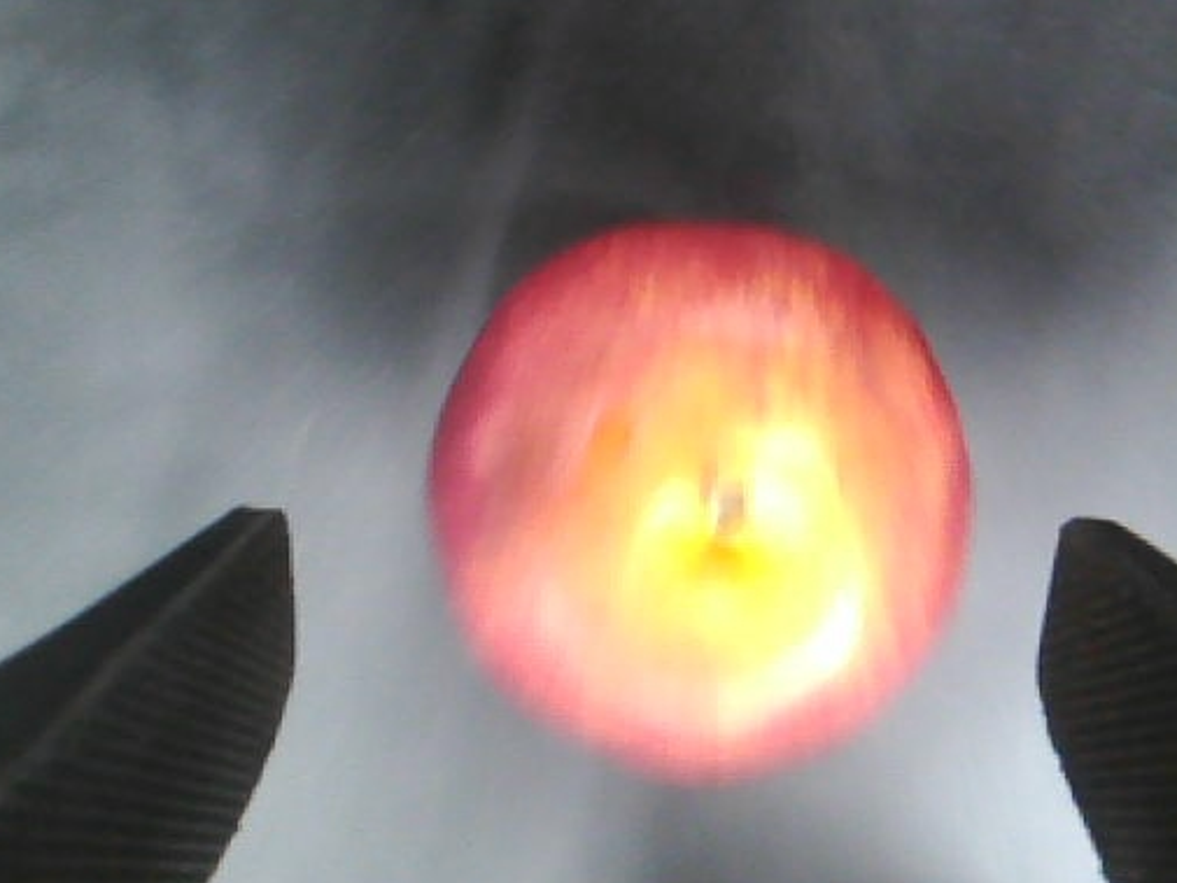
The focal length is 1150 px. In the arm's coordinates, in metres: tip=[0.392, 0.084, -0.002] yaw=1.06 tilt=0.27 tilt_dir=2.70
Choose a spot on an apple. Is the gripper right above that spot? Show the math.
Apple: at (698, 474)
Where the gripper would land: (685, 515)
Offset right in the image ≈ 0.002 m
Offset up in the image ≈ 0.005 m
Image right, in the arm's axes = (cos(yaw), sin(yaw)) = (cos(1.06), sin(1.06)) = (0.489, 0.872)
Image up, in the arm's axes = (-sin(yaw), cos(yaw)) = (-0.872, 0.489)
Move = offset right × image right + offset up × image up = 0.002 × (0.489, 0.872) + 0.005 × (-0.872, 0.489) = (-0.003, 0.004) m
Target = tip + move = (0.392, 0.084) + (-0.003, 0.004) = (0.389, 0.088) m
Length of the move = √((-0.003)² + 0.004²) = 0.005 m
Lined up (within 0.02 m)? 0.005 < 0.02, so yes
